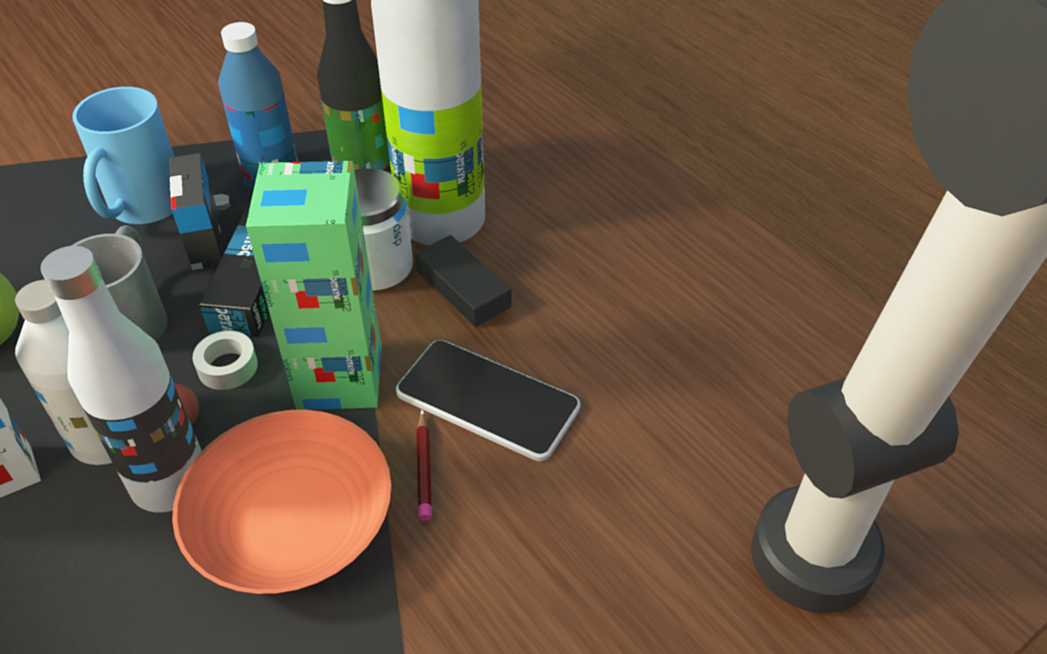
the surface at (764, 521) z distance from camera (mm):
686
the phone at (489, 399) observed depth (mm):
793
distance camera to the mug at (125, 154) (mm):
892
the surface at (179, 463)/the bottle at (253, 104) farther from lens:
bottle at (253, 104)
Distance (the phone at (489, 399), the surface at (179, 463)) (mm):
244
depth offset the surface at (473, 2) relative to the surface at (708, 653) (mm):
127
